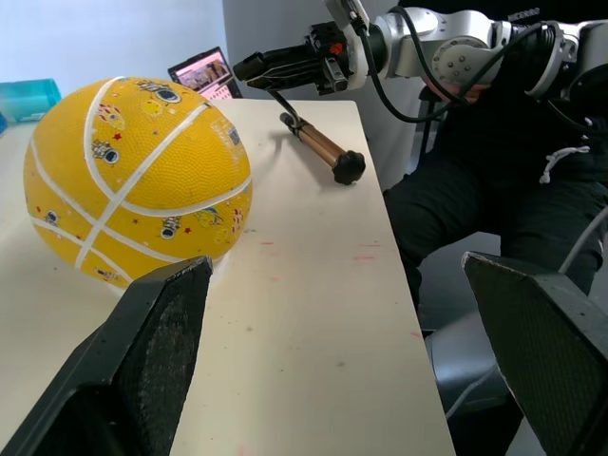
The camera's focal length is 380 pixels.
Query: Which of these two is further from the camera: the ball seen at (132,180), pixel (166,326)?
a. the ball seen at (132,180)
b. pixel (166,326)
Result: a.
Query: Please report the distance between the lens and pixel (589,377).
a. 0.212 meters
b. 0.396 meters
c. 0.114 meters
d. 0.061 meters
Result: d.
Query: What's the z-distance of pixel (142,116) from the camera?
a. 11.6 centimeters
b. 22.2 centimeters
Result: b.
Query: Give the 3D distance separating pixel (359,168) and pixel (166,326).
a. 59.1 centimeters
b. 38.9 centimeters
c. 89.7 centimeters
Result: b.
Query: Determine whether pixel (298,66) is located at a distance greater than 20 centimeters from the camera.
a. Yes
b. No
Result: a.
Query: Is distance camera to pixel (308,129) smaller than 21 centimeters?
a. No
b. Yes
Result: a.
